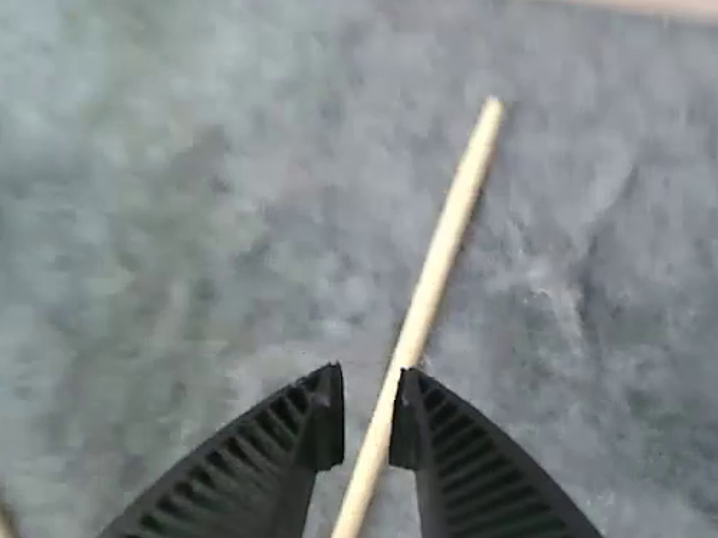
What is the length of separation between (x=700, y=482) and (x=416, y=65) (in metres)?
0.123

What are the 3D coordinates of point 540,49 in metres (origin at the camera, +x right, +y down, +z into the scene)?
(0.046, -0.056, 0.165)

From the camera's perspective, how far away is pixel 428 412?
11.4cm

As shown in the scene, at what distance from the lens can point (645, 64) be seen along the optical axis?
0.156 meters

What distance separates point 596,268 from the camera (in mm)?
152

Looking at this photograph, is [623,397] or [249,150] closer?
[623,397]

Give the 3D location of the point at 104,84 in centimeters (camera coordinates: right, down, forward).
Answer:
(-7.8, -5.6, 20.5)

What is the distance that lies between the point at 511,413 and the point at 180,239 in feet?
0.339

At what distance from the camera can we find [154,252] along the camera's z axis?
189 mm

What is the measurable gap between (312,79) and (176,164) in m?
0.047

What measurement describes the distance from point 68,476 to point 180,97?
0.372 ft

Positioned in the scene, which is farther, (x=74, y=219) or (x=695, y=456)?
(x=74, y=219)

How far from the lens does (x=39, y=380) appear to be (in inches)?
7.64

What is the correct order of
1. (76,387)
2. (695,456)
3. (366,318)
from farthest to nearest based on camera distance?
(76,387)
(366,318)
(695,456)

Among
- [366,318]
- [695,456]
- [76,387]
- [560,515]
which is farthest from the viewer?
[76,387]

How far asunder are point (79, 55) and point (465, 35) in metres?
0.121

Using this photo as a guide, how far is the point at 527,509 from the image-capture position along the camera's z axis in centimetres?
9.0

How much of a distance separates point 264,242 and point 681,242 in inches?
4.15

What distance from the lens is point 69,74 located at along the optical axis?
20.9 cm

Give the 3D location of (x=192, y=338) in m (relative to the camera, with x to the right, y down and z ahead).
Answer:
(-0.046, 0.019, 0.181)

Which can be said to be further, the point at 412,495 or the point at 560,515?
the point at 412,495

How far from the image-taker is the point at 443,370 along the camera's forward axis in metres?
0.159

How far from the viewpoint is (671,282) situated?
0.481 ft
